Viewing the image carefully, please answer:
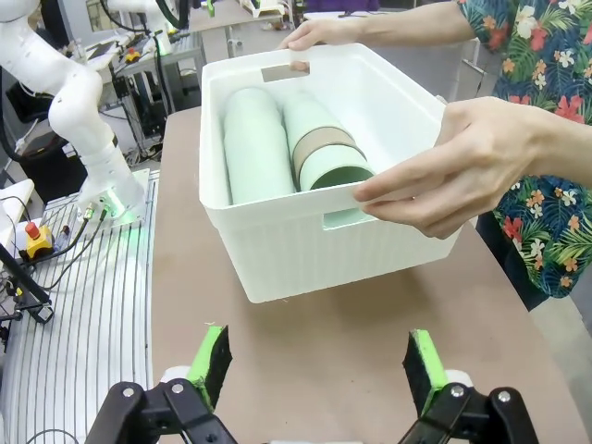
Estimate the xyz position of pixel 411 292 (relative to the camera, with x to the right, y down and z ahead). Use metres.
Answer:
(0.182, 0.094, 0.502)

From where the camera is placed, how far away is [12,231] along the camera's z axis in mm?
725

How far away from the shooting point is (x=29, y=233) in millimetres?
741

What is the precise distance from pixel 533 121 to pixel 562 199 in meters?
0.350

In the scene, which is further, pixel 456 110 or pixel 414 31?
pixel 414 31

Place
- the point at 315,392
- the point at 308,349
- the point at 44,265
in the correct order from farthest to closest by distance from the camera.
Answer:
the point at 44,265 > the point at 308,349 > the point at 315,392

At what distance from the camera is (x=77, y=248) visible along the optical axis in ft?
2.618

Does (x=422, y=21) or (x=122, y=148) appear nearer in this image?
(x=422, y=21)

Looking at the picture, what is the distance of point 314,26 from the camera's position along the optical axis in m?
0.491

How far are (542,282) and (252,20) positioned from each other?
6.959 feet

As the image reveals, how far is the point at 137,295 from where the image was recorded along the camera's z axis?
69.3 cm

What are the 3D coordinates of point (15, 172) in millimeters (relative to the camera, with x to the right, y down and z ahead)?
(-3192, -695, 2735)

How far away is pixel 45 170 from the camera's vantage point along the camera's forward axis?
6.223ft

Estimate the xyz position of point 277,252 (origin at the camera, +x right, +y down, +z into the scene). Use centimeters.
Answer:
(-1.8, 1.8, 31.9)

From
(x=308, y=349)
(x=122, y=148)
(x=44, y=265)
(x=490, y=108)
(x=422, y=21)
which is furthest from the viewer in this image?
(x=122, y=148)

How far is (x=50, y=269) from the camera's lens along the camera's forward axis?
754 mm

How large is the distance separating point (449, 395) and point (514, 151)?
183 millimetres

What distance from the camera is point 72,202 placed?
933 mm

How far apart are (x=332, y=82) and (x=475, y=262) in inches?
15.97

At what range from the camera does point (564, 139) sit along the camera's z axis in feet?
0.631

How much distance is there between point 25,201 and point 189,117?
628mm

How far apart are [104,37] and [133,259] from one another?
137.57 inches
